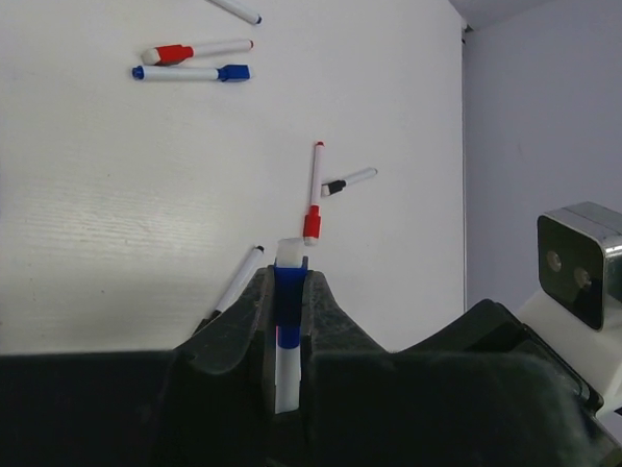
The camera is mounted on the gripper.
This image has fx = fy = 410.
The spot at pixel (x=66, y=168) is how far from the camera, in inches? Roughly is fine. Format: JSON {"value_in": 10}
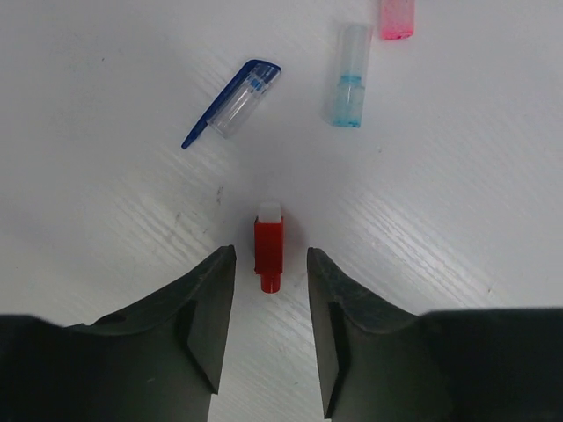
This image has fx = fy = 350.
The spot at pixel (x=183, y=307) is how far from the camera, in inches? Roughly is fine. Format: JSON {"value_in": 3}
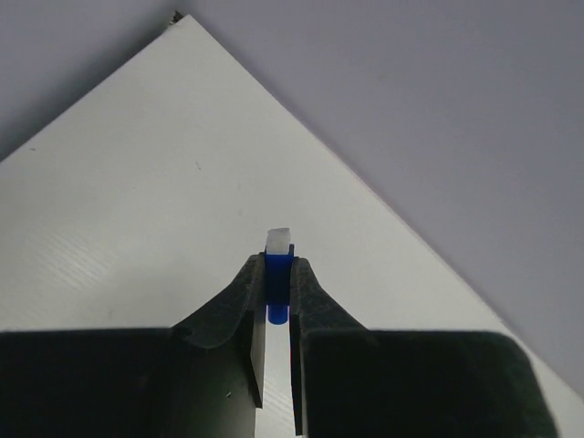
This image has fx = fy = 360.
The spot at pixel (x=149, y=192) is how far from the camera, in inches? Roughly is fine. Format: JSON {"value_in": 14}
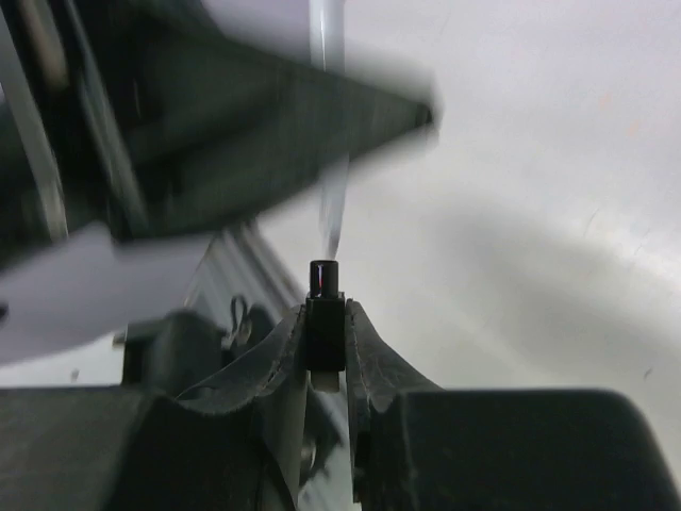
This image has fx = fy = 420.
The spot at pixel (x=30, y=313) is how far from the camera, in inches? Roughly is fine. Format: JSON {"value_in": 22}
